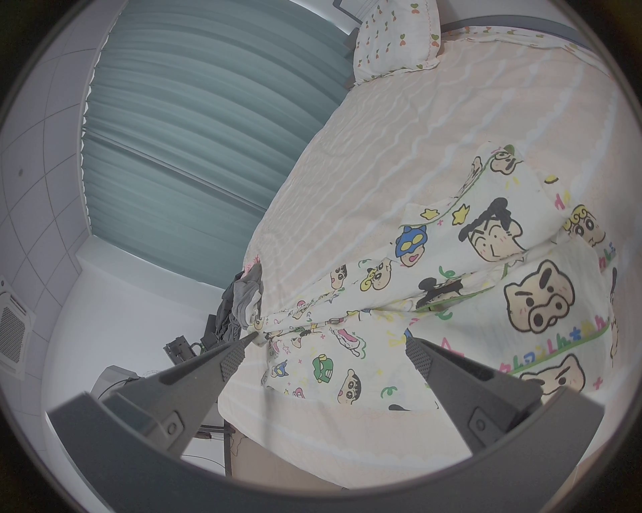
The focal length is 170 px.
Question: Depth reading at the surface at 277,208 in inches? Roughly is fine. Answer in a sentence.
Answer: In this image, the depth of the surface at 277,208 is roughly 42 inches.

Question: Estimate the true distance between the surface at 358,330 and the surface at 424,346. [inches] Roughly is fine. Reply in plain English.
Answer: Straight-line distance, the surface at 358,330 to the surface at 424,346: 5 inches.

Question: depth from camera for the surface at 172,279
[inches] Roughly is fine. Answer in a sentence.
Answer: The camera depth at the surface at 172,279 is 80 inches.

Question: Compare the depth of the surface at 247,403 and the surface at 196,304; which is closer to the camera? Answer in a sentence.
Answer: Comparing how far the surface at 247,403 and the surface at 196,304 are from the camera, the nearer is the surface at 247,403.

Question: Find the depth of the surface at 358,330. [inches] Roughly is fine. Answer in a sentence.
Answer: The camera is separated from the surface at 358,330 by 8 inches.

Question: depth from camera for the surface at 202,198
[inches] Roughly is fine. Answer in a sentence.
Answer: The camera depth at the surface at 202,198 is 57 inches.

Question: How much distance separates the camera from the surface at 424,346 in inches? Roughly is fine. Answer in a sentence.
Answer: The camera's distance to the surface at 424,346 comes out to 3 inches.

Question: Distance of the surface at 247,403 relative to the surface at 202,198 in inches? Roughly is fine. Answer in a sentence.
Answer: distance from the surface at 202,198 to the surface at 247,403 is roughly 69 inches

